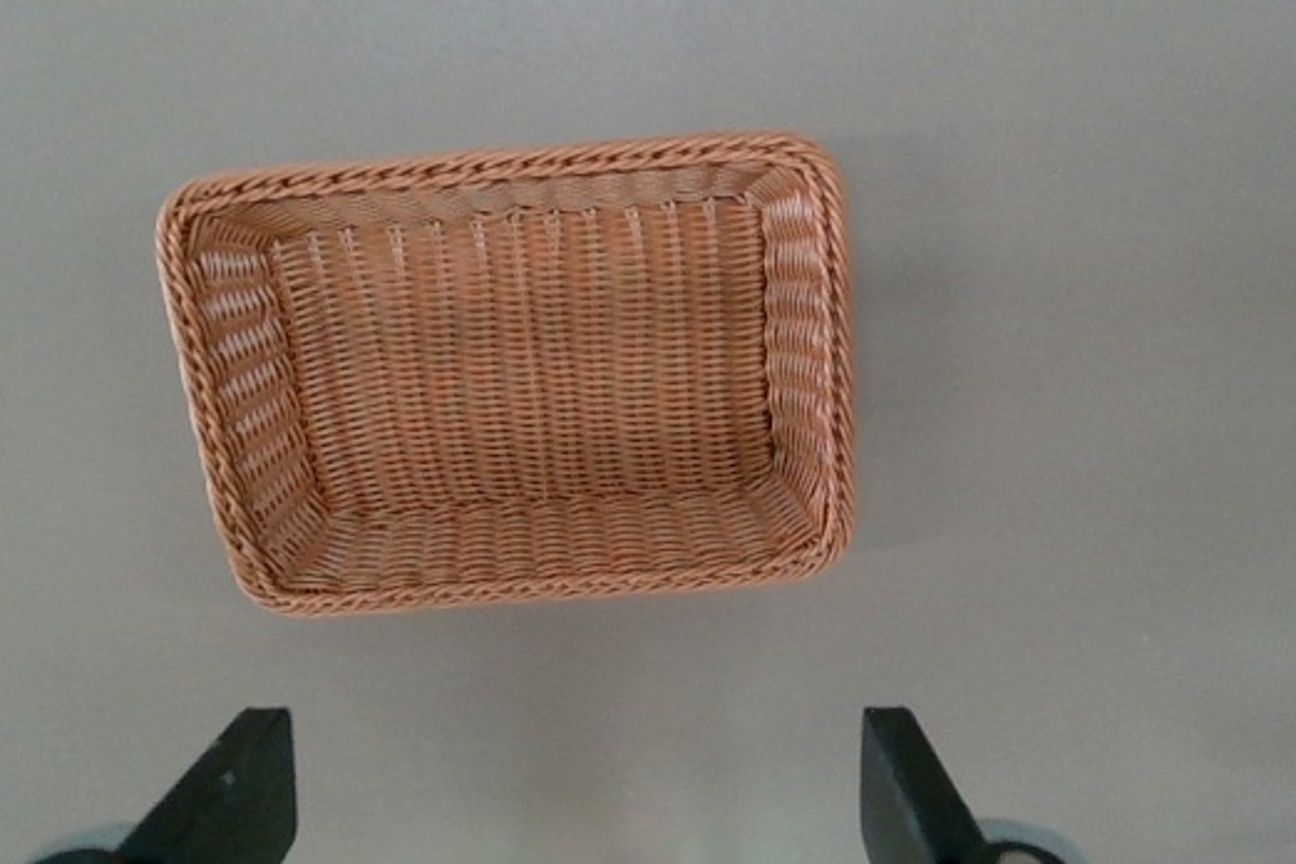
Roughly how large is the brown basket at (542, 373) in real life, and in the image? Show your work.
Physical span ≈ 33.8 cm
Opposite edges: (189, 400), (848, 351)
Apparent span = sqrt((848 - 189)^2 + (400 - 351)^2) = 661 px
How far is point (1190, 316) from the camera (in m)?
0.551
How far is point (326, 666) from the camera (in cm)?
60.4
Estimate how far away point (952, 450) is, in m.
0.571
